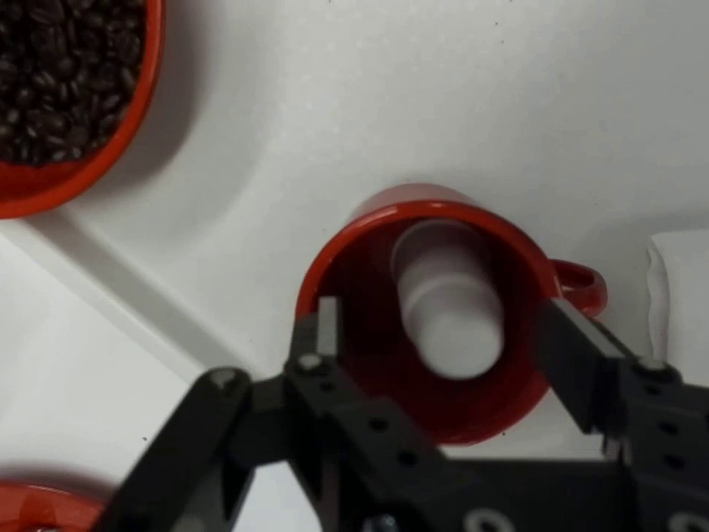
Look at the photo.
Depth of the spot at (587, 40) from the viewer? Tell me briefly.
Estimated at 22.6 cm.
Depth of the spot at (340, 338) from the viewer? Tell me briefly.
Estimated at 13.9 cm.
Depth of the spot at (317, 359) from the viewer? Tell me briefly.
Estimated at 12.3 cm.
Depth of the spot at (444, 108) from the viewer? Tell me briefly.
Estimated at 23.7 cm.
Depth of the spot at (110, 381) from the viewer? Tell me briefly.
Estimated at 29.1 cm.
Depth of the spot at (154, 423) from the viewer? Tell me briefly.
Estimated at 29.7 cm.
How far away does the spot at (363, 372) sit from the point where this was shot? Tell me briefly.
23.1 cm.
